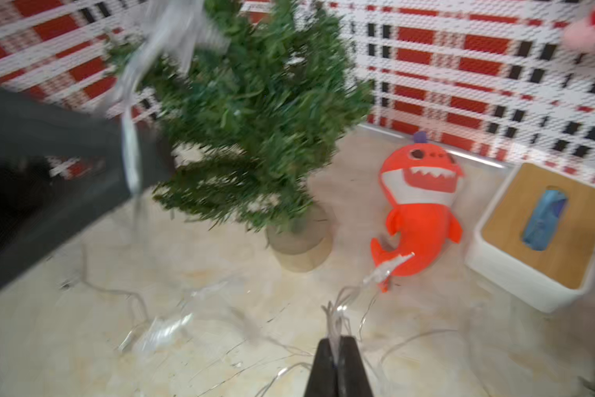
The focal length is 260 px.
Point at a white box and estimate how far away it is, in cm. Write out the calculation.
Location: (513, 280)
Endpoints: (519, 299), (561, 174)
Apparent size = sqrt((561 - 519)**2 + (299 - 174)**2) = 132 px
Physical size ~ 18.5 cm
Depth = focal length * physical size / apparent size = 260 * 18.5 / 132 = 36.4 cm
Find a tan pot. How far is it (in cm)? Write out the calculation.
Location: (301, 244)
Endpoints: (275, 255), (332, 227)
Apparent size = sqrt((332 - 275)**2 + (255 - 227)**2) = 64 px
Physical size ~ 8.9 cm
Depth = focal length * physical size / apparent size = 260 * 8.9 / 64 = 36.2 cm
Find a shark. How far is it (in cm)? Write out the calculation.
Location: (420, 221)
Endpoints: (411, 275), (428, 143)
Apparent size = sqrt((428 - 411)**2 + (275 - 143)**2) = 133 px
Physical size ~ 18.5 cm
Depth = focal length * physical size / apparent size = 260 * 18.5 / 133 = 36.2 cm
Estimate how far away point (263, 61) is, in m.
0.209
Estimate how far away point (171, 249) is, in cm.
44.8
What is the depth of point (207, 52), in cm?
19.0
